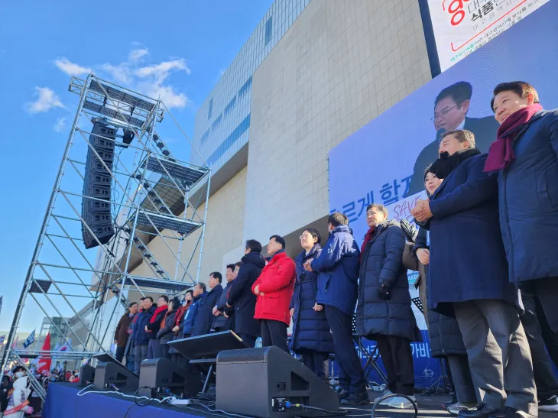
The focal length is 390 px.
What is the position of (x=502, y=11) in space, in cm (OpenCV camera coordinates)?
(298, -263, 522)

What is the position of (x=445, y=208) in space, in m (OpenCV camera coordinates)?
(0.75, 0.00, 1.76)

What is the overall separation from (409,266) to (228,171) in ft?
54.6

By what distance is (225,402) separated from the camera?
6.72 feet

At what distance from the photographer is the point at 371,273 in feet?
8.87

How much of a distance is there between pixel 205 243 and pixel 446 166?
1979 centimetres

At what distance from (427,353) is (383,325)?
239cm

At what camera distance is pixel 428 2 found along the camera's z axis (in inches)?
258

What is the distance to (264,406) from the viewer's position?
1.78 m

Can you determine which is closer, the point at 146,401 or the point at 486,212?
the point at 486,212

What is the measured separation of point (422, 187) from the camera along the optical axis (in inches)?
199

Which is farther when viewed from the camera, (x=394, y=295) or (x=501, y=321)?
(x=394, y=295)

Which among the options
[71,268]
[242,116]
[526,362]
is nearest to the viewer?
[526,362]

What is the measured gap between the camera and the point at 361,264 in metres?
2.84

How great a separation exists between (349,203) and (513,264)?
5.07 metres

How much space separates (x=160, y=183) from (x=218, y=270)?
23.2ft

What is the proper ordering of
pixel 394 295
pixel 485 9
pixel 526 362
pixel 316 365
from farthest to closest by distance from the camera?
pixel 485 9 > pixel 316 365 > pixel 394 295 > pixel 526 362

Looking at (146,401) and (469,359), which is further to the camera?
(146,401)

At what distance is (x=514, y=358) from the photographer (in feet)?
5.06

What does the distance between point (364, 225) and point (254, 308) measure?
2.65m

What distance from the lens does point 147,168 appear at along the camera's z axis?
31.0ft

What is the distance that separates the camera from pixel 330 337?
10.1 ft

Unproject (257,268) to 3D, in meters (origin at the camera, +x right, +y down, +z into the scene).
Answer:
(-0.21, 0.59, 3.88)
